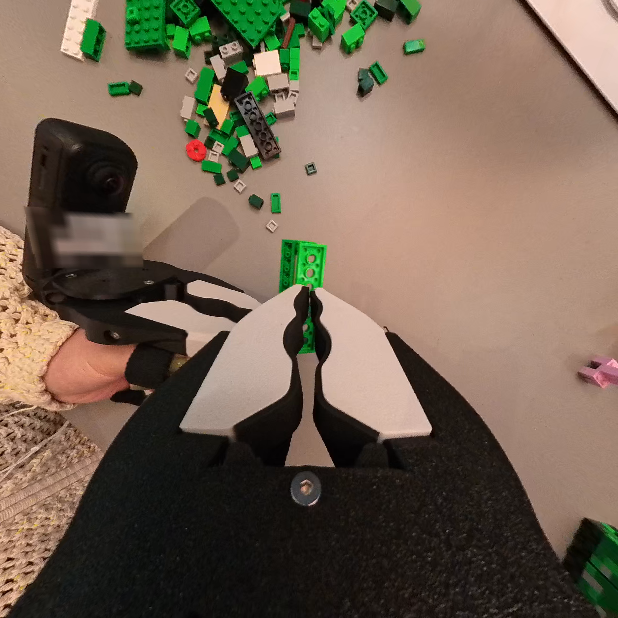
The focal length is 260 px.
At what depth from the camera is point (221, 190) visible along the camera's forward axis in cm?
22.5

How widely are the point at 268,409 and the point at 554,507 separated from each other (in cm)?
37.5

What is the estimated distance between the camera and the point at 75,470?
0.23 meters

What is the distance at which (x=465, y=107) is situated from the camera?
0.22m

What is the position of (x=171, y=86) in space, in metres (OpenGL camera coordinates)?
(-0.113, 0.184, -0.214)

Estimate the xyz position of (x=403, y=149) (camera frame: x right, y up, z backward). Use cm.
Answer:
(8.2, 13.8, -22.4)

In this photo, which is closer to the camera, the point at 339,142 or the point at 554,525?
the point at 339,142

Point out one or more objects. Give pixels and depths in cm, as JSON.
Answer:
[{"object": "bright green plate", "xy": [309, 267], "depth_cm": 14.1}, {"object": "grey table", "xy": [468, 200], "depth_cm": 23.0}]

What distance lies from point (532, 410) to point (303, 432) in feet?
0.74

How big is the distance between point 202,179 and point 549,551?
271 millimetres

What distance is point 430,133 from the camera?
223 millimetres

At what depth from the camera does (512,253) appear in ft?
0.78

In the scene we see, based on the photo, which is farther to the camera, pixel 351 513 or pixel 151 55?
pixel 151 55

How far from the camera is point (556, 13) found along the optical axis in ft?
0.69

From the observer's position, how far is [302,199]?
0.746 feet

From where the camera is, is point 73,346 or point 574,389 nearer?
point 73,346

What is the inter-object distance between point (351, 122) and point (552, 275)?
230 mm

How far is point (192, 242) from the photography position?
0.23 meters
